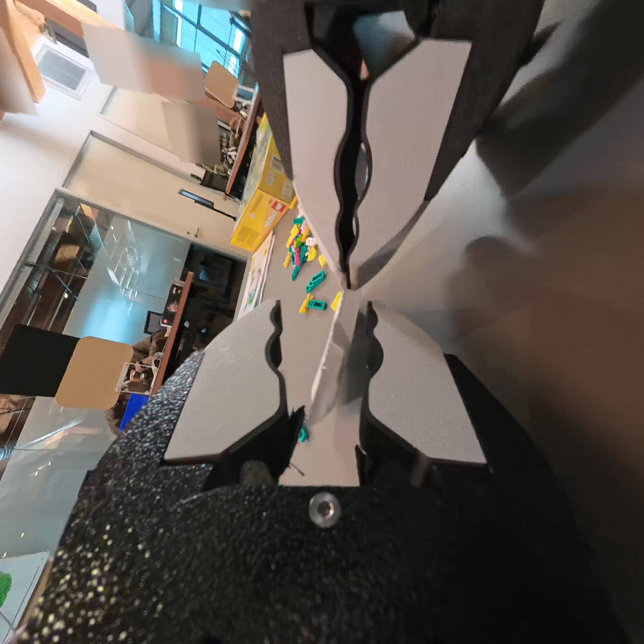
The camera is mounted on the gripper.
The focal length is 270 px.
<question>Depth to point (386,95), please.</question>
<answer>It's roughly 87 millimeters from the lens.</answer>
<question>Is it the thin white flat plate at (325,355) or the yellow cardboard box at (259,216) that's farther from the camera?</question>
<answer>The yellow cardboard box lies farther out.</answer>
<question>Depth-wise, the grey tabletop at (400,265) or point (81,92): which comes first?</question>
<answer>the grey tabletop at (400,265)</answer>
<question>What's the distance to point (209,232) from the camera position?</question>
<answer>Close to 4064 millimeters.</answer>
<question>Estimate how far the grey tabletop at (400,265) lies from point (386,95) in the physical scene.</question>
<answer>It's about 101 millimeters.</answer>
